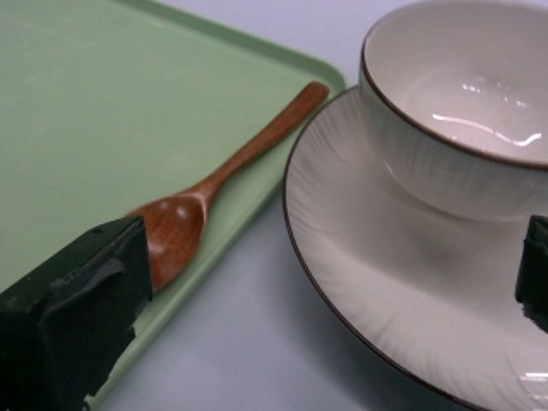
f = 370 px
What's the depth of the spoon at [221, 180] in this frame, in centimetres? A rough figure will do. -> The depth is 20 cm.
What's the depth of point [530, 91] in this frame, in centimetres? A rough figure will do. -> The depth is 17 cm.
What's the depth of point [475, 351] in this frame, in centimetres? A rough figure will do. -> The depth is 14 cm.
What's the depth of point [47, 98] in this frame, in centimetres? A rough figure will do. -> The depth is 26 cm.
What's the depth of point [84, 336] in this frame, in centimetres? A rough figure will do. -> The depth is 7 cm.
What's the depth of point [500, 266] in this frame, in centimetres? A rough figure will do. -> The depth is 16 cm.
